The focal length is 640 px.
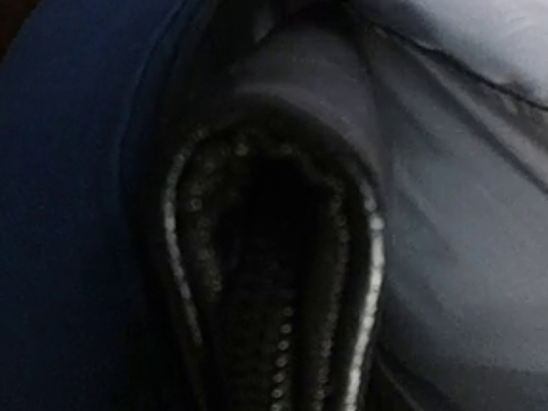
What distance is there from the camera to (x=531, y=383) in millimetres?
189

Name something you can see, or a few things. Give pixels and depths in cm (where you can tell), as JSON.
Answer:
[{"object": "case", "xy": [275, 327], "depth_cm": 7.4}, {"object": "blue wall", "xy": [39, 291]}]

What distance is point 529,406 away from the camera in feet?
0.633

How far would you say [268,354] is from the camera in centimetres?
7.3

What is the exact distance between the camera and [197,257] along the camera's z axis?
7.8 cm

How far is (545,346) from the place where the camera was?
7.17 inches

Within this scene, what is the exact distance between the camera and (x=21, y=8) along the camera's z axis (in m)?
0.249
